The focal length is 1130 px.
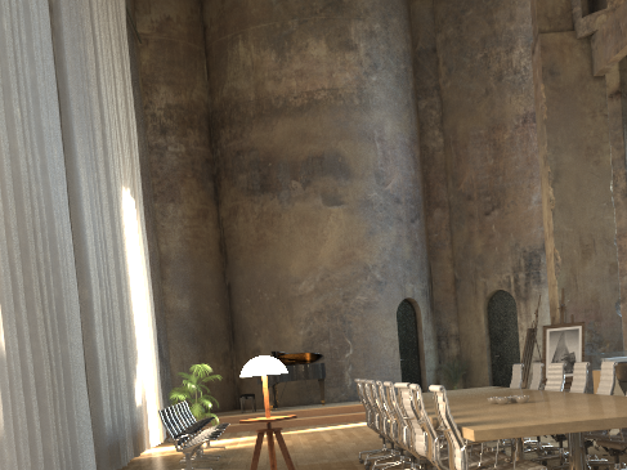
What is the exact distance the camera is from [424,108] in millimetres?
28672

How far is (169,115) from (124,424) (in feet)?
40.9

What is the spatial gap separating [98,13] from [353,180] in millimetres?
9344

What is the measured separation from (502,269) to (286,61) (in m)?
6.86

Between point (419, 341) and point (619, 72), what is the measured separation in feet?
28.0

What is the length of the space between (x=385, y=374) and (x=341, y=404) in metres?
2.19

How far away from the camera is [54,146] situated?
13.1m

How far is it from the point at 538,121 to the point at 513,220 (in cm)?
653

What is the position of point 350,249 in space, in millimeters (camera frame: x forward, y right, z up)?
(26281, 852, -340)

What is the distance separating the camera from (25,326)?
396 inches

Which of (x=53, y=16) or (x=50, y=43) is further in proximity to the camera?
(x=53, y=16)

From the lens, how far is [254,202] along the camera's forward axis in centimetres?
2688

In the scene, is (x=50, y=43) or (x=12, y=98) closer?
(x=12, y=98)

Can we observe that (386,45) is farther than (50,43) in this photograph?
Yes

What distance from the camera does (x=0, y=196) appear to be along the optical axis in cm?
993

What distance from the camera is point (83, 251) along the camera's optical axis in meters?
14.6

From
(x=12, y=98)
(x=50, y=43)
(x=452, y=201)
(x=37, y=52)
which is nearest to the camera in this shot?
(x=12, y=98)

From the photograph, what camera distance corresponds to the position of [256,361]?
5793 mm

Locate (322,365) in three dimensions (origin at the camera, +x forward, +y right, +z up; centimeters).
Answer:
(2470, 20, -281)

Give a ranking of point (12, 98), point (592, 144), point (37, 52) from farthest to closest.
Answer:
1. point (592, 144)
2. point (37, 52)
3. point (12, 98)

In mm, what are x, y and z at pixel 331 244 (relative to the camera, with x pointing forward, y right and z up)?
(26230, 410, -224)

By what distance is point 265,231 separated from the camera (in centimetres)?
2665

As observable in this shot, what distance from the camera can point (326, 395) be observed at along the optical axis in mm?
25850
